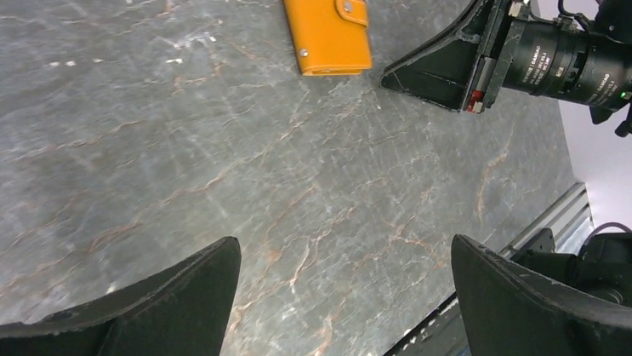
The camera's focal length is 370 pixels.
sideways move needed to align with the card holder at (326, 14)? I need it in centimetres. About 1.5 cm to the left, I think.
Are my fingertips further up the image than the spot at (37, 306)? Yes.
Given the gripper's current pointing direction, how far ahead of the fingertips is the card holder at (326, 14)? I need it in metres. Looks like 0.237 m.
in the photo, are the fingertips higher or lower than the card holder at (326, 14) In the photo, the fingertips appear lower than the card holder at (326, 14).
